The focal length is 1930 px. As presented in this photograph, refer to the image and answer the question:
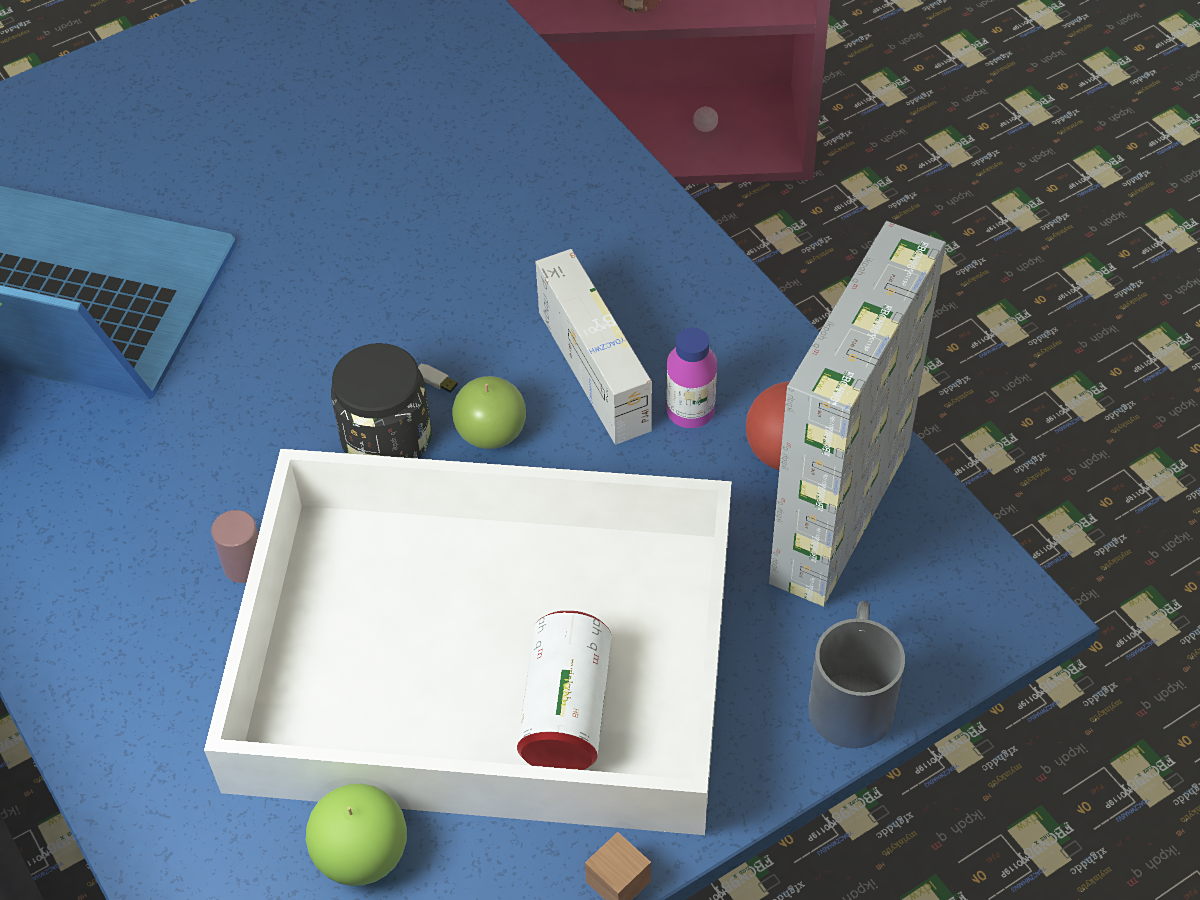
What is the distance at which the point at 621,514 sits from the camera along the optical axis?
1715 millimetres

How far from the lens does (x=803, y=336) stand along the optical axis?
1.870m

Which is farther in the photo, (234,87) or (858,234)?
(858,234)

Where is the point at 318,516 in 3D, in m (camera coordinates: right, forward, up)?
(-0.256, 1.751, -0.060)

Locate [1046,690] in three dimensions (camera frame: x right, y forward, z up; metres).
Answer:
(0.575, 2.481, -0.310)

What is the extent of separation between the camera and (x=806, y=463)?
153.8 centimetres

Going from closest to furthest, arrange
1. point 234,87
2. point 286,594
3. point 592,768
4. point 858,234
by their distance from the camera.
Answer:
point 592,768, point 286,594, point 234,87, point 858,234

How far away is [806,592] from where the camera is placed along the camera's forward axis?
5.514ft

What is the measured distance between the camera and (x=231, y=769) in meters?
1.552

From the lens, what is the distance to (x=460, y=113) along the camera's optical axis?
206.6 centimetres

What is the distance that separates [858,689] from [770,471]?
240mm

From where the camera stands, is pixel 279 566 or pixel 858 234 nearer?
pixel 279 566

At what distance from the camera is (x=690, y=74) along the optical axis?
3118 millimetres

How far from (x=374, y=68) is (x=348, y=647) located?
0.738m

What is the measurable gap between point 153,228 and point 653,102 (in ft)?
4.359

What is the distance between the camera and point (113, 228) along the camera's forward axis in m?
1.958

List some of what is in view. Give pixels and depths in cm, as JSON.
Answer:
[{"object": "plug", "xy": [437, 378], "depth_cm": 183.8}, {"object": "cube", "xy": [618, 870], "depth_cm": 150.2}]

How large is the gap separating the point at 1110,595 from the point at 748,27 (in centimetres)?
95.5
